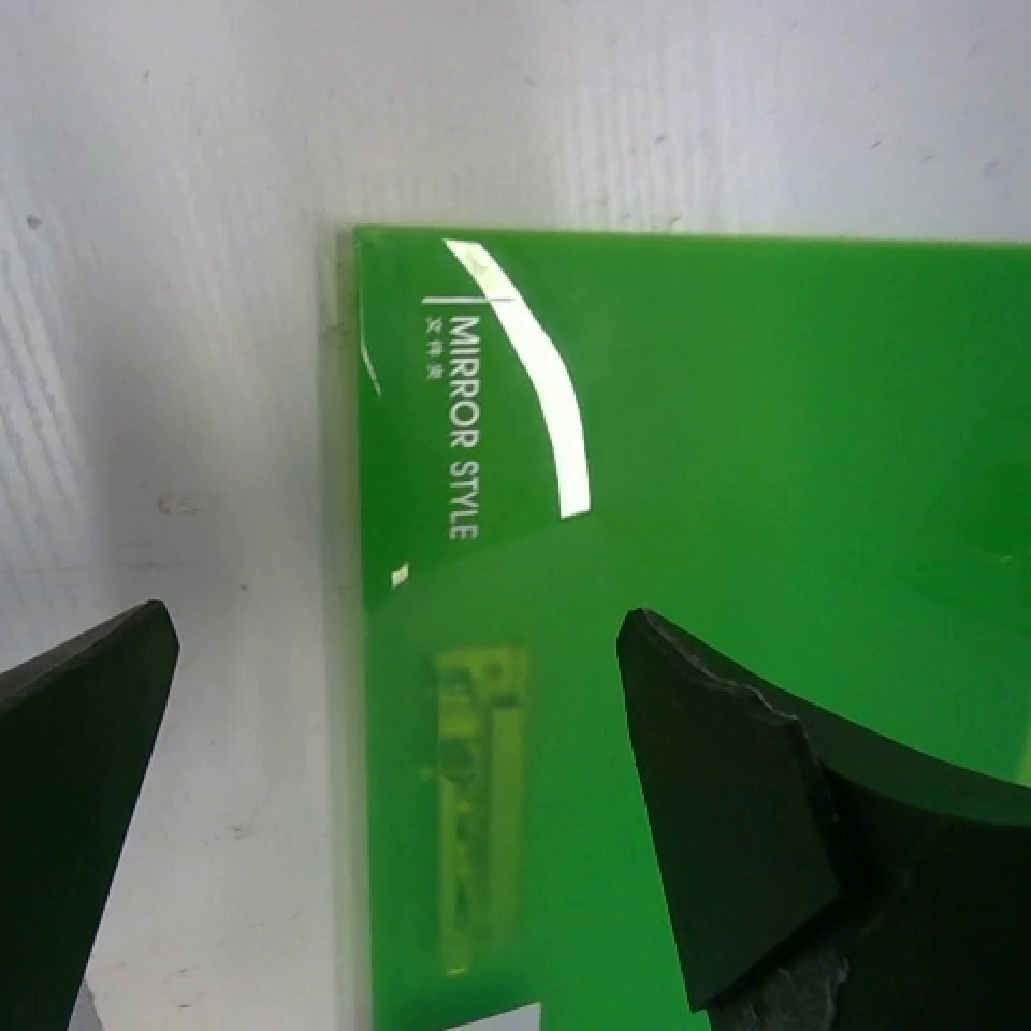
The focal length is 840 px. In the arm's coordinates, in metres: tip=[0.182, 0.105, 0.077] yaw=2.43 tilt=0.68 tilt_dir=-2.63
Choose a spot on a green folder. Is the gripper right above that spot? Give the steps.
Green folder: at (828, 452)
Going straight down, the gripper lands at: (338, 533)
Offset right in the image: about 0.137 m
Offset up in the image: about 0.016 m
Image right, in the arm's axes = (cos(yaw), sin(yaw)) = (cos(2.43), sin(2.43)) = (-0.757, 0.653)
Image up, in the arm's axes = (-sin(yaw), cos(yaw)) = (-0.653, -0.757)
Move = offset right * image right + offset up * image up = 0.137 * (-0.757, 0.653) + 0.016 * (-0.653, -0.757) = (-0.114, 0.077) m
Target = tip + move = (0.182, 0.105) + (-0.114, 0.077) = (0.068, 0.182) m
Distance to move = sqrt((-0.114)^2 + 0.077^2) = 0.138 m
Lined up (within 0.02 m)? 0.138 >= 0.02, so no
